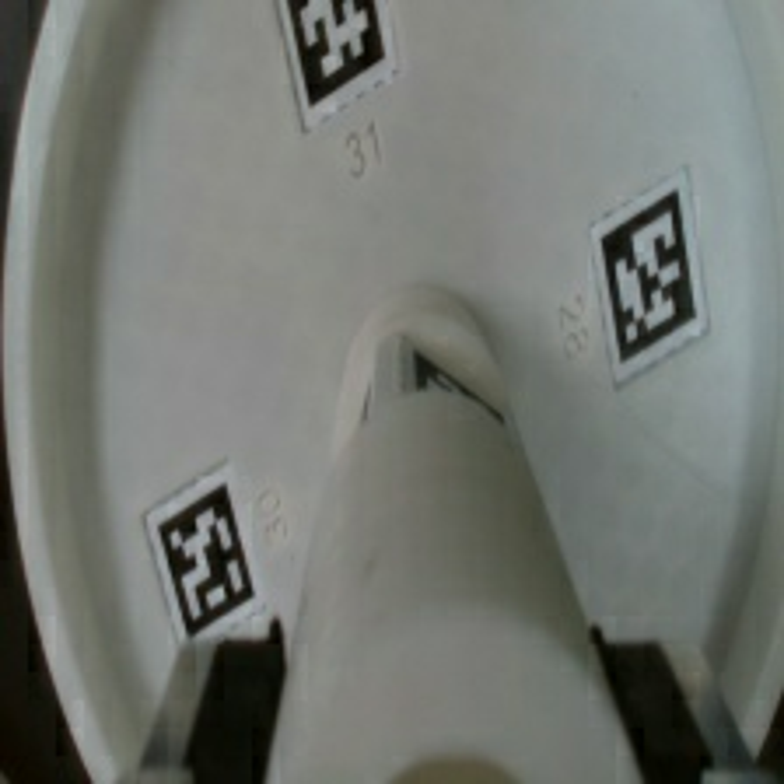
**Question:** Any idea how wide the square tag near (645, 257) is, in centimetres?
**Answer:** ~2.5 cm

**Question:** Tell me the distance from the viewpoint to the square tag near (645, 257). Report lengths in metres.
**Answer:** ~0.143 m

